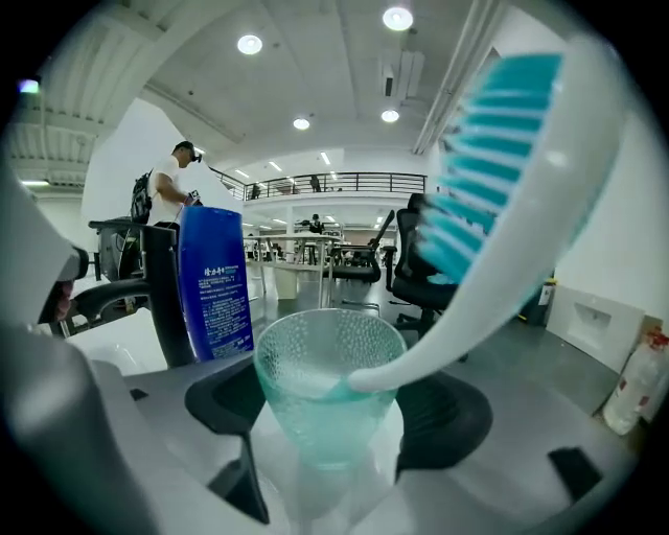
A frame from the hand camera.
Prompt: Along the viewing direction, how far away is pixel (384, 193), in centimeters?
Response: 491.0 centimeters

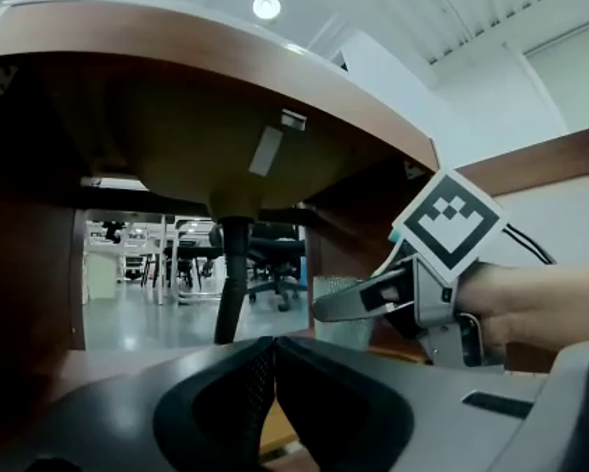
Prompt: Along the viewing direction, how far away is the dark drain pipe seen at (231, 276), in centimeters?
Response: 29.3 centimeters

